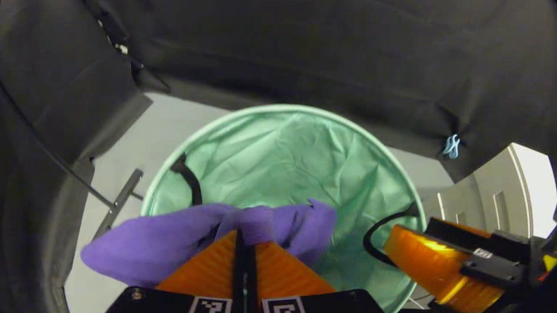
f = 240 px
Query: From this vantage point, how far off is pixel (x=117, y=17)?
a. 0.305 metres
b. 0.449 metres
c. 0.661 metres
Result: b
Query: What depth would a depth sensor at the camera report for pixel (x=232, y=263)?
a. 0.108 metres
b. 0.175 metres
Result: a
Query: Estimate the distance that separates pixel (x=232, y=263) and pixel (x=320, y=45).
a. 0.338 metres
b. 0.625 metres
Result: b
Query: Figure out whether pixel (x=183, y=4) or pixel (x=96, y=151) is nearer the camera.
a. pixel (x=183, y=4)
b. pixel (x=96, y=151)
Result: a
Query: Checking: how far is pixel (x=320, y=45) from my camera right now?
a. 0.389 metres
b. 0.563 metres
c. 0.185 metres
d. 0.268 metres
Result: b
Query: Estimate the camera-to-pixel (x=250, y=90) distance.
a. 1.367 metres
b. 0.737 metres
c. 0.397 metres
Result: b
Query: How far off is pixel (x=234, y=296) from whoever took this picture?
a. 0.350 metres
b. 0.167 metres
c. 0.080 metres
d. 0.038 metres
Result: c
